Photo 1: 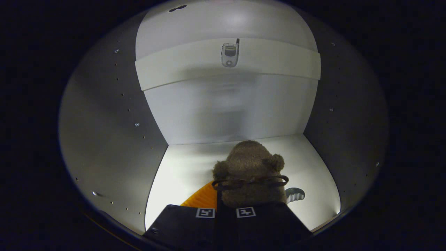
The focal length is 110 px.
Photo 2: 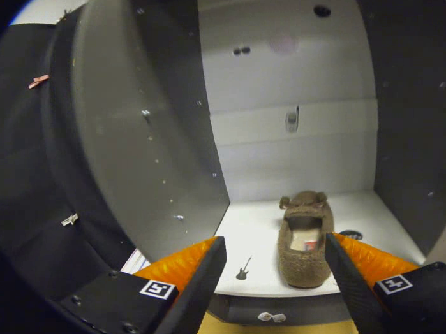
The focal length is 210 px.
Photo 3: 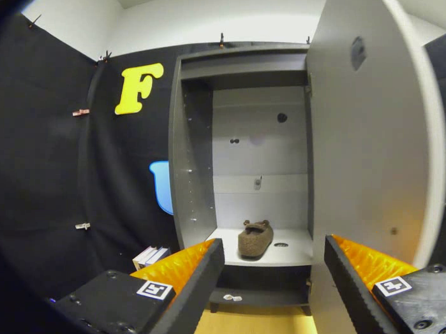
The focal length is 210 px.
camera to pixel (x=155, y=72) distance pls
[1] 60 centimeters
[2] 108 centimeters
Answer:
2
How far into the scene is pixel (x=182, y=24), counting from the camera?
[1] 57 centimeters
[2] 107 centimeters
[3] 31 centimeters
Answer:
2
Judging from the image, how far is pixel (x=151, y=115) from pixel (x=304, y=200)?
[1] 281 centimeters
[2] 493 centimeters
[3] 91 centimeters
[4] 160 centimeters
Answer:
3
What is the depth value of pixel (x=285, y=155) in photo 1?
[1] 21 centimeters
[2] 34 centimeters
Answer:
1
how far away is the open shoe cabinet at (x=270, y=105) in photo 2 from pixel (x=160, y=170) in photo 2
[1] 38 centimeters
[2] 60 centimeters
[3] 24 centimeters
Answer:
3
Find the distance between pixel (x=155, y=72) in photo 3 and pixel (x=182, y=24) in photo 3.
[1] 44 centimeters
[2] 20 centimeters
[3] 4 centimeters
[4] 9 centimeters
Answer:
1
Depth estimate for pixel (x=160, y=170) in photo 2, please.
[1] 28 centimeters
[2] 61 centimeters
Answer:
1
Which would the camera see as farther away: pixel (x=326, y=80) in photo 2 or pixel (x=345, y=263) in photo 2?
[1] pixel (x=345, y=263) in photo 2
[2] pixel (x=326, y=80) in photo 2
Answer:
2
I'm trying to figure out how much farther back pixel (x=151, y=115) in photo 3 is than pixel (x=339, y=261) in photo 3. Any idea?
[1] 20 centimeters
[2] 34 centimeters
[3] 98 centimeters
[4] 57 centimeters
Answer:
3
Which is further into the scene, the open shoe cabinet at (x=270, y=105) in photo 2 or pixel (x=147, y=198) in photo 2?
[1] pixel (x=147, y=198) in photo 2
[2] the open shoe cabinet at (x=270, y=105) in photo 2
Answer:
2
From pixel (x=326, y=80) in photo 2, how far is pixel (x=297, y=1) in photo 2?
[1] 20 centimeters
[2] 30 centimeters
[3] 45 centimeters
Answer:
1
